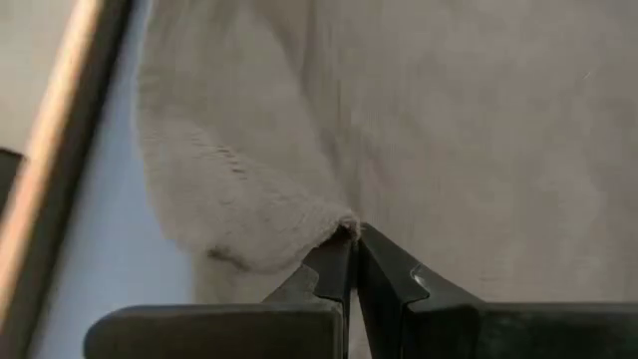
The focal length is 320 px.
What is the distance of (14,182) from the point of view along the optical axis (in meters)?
0.26

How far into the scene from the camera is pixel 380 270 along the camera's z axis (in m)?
0.07

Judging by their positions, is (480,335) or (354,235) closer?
(480,335)

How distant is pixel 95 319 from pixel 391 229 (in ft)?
0.76

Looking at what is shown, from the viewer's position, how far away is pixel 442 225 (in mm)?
243

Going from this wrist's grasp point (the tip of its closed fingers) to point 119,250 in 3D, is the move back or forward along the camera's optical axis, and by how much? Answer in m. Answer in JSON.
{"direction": "forward", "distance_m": 0.145}

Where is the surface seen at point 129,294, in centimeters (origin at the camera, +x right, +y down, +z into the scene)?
(-14.9, 8.6, 24.6)

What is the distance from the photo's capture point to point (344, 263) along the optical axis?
75mm

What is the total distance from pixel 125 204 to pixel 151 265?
0.182ft

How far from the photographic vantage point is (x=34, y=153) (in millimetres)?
262

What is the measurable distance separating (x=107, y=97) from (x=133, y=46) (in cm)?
5.4

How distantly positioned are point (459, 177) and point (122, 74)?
0.31m

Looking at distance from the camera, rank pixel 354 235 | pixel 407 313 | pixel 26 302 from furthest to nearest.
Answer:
pixel 26 302 > pixel 354 235 > pixel 407 313

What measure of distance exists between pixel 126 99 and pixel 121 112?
0.01 meters

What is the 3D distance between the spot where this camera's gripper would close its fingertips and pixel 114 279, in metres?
0.23

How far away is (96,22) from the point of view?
29.7 centimetres

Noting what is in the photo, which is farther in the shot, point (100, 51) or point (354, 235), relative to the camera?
point (100, 51)

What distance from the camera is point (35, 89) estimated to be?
0.912ft

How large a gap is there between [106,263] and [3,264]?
0.07 m

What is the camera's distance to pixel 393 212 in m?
0.24

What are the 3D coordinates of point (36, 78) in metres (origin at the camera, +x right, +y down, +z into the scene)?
(-0.251, -0.092, 0.281)

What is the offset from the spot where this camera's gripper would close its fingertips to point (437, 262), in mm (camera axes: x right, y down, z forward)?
(74, 39, 126)

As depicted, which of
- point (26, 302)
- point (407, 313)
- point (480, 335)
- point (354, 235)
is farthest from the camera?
point (26, 302)

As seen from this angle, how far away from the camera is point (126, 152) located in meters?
0.27

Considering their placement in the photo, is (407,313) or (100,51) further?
(100,51)

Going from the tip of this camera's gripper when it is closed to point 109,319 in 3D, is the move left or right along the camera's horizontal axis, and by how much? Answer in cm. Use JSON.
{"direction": "left", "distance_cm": 3.4}

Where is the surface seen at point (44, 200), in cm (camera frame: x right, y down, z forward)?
(-21.9, 1.4, 25.2)
